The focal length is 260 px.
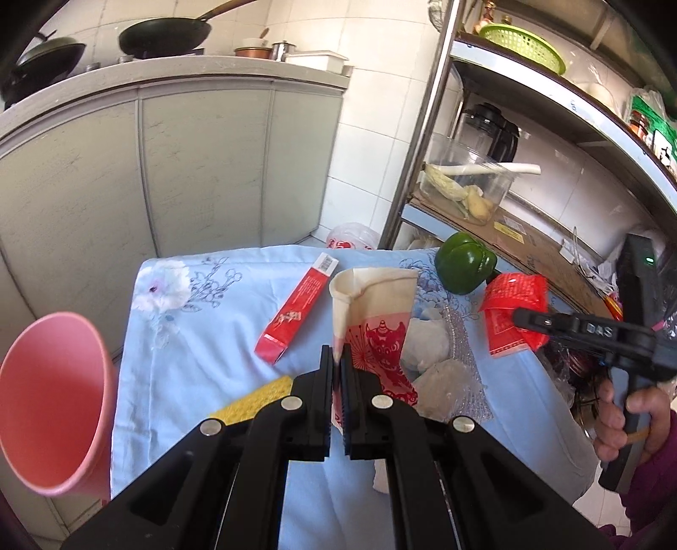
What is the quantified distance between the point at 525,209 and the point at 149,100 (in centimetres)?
106.9

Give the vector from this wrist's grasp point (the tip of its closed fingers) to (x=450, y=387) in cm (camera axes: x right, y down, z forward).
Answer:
(8.8, 4.2, 4.6)

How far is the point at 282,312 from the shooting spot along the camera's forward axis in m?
0.229

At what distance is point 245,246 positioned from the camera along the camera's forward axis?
2.827 feet

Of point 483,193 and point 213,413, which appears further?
point 483,193

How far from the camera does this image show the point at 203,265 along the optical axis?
29.1 centimetres

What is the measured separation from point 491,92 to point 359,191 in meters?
0.661

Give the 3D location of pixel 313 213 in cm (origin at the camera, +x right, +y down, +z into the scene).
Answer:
(-10.4, -32.9, 113.1)

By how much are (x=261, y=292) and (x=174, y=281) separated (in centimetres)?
11.0

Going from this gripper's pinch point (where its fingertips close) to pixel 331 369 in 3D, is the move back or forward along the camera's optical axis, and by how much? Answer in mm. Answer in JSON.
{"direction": "back", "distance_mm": 30}

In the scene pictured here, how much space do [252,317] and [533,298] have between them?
0.949ft

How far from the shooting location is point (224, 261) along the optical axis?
0.304 metres

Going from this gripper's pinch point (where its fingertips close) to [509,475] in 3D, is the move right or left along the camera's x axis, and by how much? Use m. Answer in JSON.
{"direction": "right", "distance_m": 0.044}

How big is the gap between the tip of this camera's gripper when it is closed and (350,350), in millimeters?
20

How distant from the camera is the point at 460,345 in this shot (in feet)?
0.768

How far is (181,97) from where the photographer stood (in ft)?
1.250

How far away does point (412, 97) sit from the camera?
0.694 metres

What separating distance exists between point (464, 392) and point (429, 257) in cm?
25.8

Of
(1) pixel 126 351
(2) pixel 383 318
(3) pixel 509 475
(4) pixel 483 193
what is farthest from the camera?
(4) pixel 483 193

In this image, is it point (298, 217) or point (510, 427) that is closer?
point (510, 427)

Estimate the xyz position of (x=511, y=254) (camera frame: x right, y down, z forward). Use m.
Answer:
(0.357, -0.067, 0.446)

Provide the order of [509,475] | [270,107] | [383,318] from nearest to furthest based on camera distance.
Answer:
[509,475] → [383,318] → [270,107]

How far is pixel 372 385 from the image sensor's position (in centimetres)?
9.2

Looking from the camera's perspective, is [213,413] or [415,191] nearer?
[213,413]

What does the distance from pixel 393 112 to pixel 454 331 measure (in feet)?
2.799

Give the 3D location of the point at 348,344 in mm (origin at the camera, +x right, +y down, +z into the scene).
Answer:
(5, 26, 115)

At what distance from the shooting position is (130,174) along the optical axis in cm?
38.9
